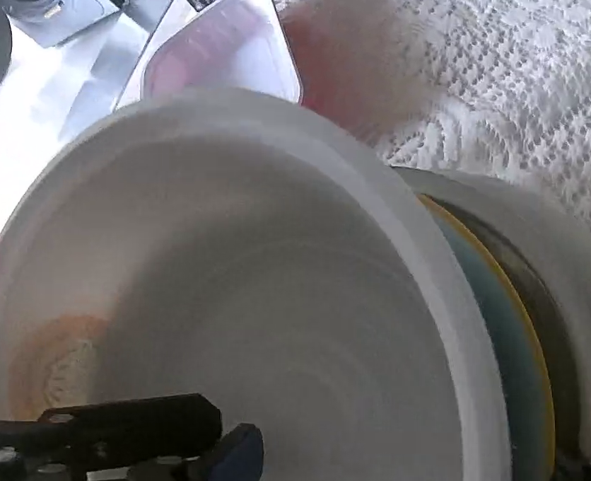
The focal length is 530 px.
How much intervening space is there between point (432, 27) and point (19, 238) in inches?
10.14

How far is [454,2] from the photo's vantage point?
0.954ft

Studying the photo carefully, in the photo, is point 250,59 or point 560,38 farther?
point 250,59

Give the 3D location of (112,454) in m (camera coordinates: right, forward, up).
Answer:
(-0.046, 0.114, -0.049)

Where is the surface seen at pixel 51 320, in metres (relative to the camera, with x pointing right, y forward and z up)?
(-0.070, 0.138, -0.020)

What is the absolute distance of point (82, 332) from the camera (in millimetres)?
144

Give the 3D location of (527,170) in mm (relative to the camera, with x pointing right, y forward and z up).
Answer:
(104, 223, 34)

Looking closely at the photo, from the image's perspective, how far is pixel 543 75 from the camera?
0.237 m

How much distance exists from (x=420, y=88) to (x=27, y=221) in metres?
0.218

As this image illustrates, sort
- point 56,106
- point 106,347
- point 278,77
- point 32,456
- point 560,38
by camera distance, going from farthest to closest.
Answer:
point 56,106 > point 278,77 > point 560,38 > point 106,347 > point 32,456

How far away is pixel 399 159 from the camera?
26.3 centimetres

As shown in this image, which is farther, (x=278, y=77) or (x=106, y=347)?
(x=278, y=77)

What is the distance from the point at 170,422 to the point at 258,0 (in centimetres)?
32.4

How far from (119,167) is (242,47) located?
0.960 ft

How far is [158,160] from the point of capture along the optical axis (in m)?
0.120

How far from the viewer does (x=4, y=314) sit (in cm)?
12.9

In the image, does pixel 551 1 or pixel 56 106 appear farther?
pixel 56 106

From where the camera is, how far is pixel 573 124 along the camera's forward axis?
22.0 cm

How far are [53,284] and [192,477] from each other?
6.9 centimetres

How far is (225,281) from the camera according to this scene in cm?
14.5

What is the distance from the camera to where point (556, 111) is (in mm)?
226

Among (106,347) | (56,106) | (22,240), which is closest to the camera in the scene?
(22,240)

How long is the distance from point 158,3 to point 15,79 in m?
1.117
